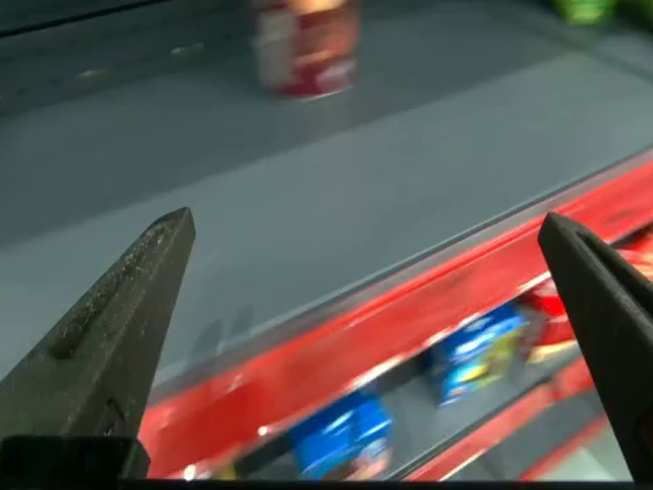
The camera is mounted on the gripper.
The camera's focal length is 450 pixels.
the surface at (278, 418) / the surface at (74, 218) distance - 16 centimetres
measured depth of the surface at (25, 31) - 31 centimetres
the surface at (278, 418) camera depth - 20 centimetres
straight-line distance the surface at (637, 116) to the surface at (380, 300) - 24 centimetres
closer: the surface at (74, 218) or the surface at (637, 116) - The surface at (74, 218)
